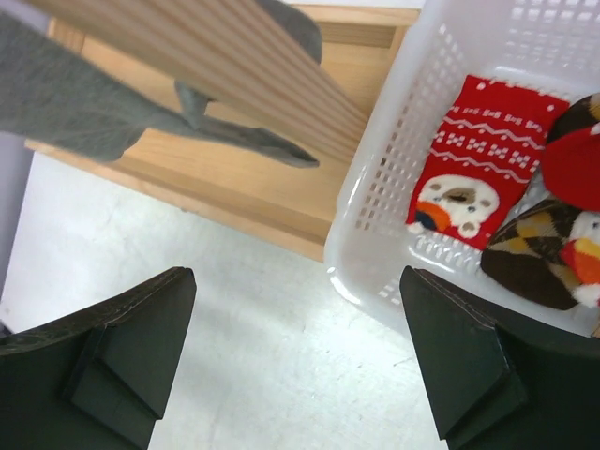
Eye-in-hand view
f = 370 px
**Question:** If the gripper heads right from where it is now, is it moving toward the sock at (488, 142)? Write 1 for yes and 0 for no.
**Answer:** 1

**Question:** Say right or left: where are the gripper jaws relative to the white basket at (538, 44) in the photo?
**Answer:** left

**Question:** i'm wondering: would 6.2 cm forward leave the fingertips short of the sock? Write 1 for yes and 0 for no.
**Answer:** 1

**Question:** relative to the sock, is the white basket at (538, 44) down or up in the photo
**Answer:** up

